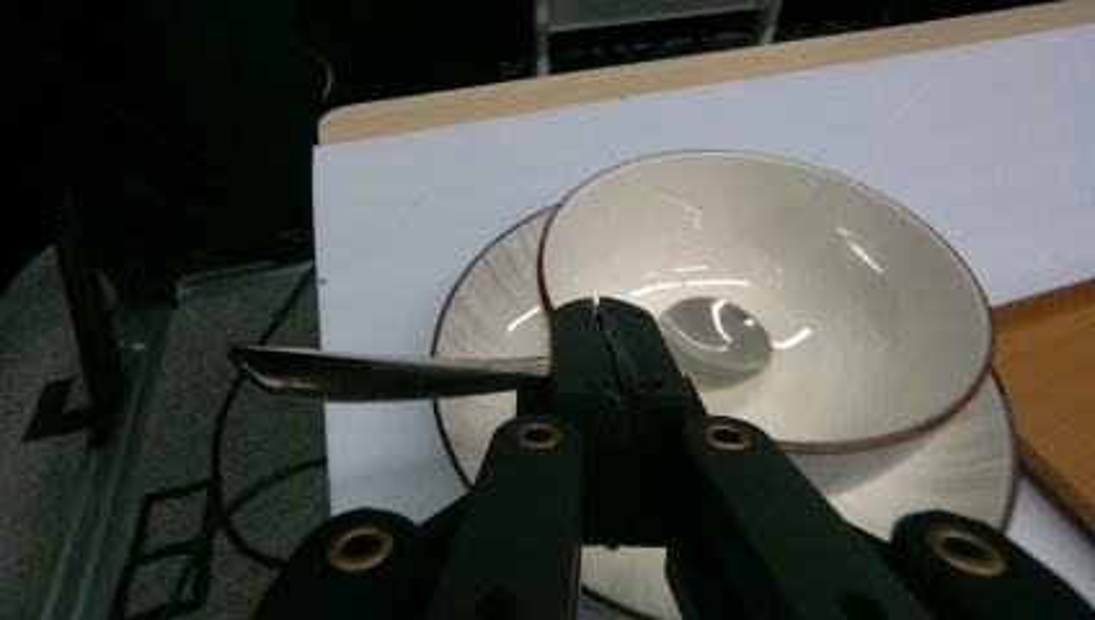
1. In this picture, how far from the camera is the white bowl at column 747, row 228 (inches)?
7.7
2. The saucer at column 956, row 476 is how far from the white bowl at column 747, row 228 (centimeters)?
9.8
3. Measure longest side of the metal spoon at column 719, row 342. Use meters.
0.038
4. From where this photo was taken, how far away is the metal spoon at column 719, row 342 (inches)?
7.3
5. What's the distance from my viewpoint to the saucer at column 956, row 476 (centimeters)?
16.3
